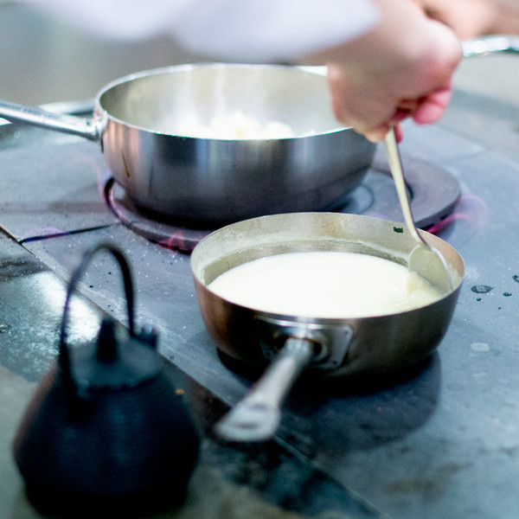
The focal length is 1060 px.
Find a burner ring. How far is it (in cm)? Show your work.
Pixel: (362, 201)
Edges: (123, 221), (460, 188)
Apparent size = √((460 − 123)² + (221 − 188)²) = 339 px
True size ≈ 28.7 cm
Distance from the camera = focal length × true size / apparent size = 1060 × 28.7 / 339 = 89.7 cm
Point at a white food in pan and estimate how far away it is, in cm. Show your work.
Pixel: (324, 285)
Edges: (212, 282), (442, 294)
Apparent size = √((442 − 212)² + (294 − 282)²) = 230 px
True size ≈ 15.1 cm
Distance from the camera = focal length × true size / apparent size = 1060 × 15.1 / 230 = 69.6 cm
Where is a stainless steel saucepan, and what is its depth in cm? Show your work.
Pixel: (310, 332)
Edges: (209, 332), (461, 278)
Apparent size = √((461 − 209)² + (332 − 278)²) = 258 px
True size ≈ 15.2 cm
Distance from the camera = focal length × true size / apparent size = 1060 × 15.2 / 258 = 62.4 cm
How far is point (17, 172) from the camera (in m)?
0.971
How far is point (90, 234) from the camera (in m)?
0.848
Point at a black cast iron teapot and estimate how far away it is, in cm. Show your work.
Pixel: (106, 419)
Edges: (101, 508), (117, 248)
Apparent size = √((117 − 101)² + (508 − 248)²) = 260 px
True size ≈ 13.1 cm
Distance from the camera = focal length × true size / apparent size = 1060 × 13.1 / 260 = 53.4 cm
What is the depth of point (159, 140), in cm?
80.4
